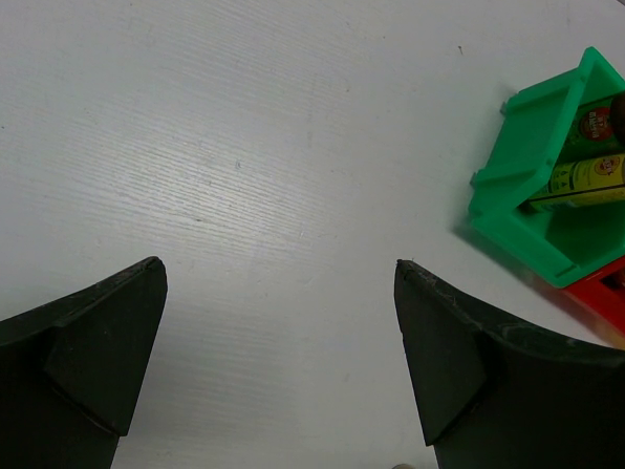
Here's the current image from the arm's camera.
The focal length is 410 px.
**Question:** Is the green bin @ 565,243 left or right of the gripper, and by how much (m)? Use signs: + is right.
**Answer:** 0.273

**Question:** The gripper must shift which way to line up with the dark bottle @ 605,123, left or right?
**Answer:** right

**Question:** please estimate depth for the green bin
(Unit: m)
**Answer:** 0.402

